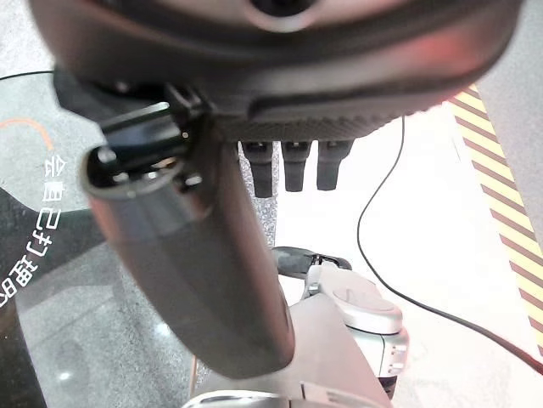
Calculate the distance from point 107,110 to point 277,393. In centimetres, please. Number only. 12.1
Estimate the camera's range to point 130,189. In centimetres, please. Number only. 4.9
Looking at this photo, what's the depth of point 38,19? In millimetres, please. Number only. 41
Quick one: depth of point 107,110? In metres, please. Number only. 0.050
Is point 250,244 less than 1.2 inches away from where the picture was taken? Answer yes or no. No
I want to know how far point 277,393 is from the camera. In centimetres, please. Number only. 11.1
